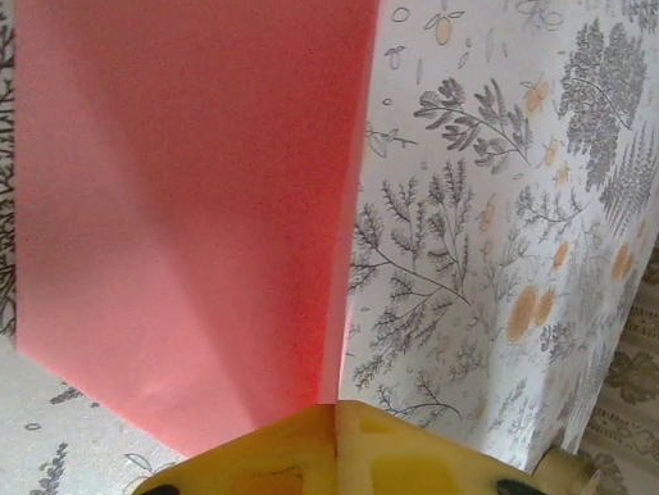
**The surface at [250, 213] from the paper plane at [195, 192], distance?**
1.8 centimeters.

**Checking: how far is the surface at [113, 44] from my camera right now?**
10.2 centimeters.

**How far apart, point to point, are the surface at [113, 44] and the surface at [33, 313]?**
6.0 centimeters.

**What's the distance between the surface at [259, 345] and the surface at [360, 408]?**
7.2 centimeters.

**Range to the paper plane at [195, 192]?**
12.5 centimeters.

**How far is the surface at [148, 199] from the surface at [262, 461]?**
7.0 centimeters.

